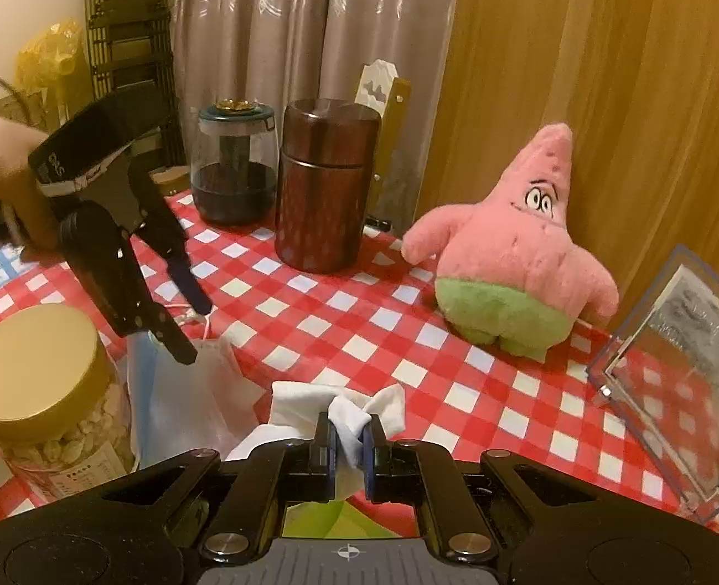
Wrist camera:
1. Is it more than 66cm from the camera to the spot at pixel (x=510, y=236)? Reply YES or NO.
NO
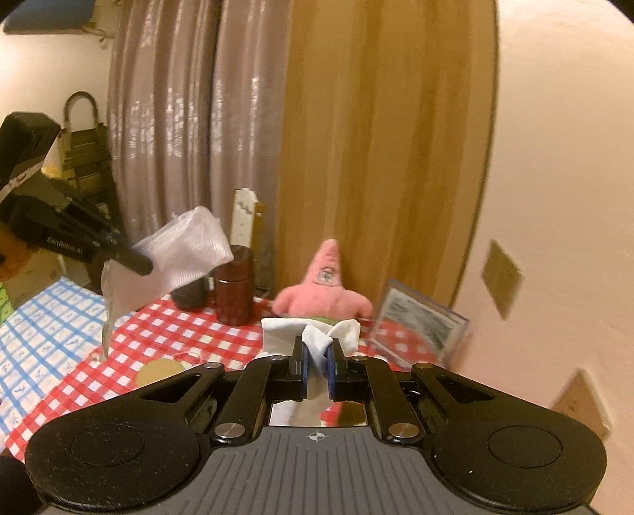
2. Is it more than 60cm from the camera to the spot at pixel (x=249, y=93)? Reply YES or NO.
YES
